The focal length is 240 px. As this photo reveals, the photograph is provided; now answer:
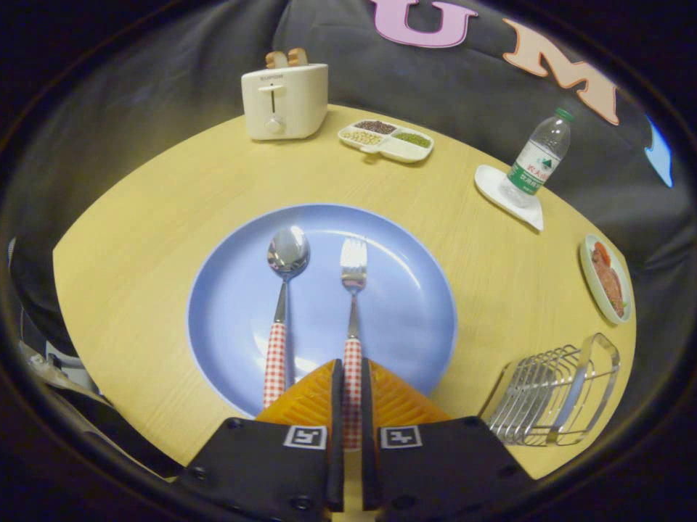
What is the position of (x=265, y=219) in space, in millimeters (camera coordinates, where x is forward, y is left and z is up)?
(210, 77, 45)

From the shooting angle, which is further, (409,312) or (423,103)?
(423,103)

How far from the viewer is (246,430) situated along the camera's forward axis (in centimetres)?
5.8

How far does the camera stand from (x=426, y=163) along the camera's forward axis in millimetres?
348

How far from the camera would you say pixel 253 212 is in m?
0.25

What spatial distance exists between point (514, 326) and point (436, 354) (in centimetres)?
10.9

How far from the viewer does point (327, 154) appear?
0.34 m

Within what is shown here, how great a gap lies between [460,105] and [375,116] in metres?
0.22

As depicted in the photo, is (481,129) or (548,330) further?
(481,129)

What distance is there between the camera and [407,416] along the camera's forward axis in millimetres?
77

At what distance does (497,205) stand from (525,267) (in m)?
0.13

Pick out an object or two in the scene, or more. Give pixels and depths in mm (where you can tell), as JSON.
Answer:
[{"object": "water bottle", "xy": [537, 161]}, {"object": "white toaster", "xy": [284, 101], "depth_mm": 281}, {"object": "blue plate", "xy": [409, 305], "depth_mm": 185}, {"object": "spoon", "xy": [282, 290], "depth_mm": 186}, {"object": "wire cutlery holder", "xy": [557, 395]}, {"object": "fork", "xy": [353, 290], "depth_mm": 192}]

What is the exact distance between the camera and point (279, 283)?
0.629ft

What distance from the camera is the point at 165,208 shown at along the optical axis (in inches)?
10.12

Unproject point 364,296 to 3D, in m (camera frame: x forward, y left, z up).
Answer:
(0.190, -0.013, -0.033)

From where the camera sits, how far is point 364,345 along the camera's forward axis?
0.548 feet

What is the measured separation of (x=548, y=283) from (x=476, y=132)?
47.2 centimetres

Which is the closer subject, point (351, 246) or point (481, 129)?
point (351, 246)
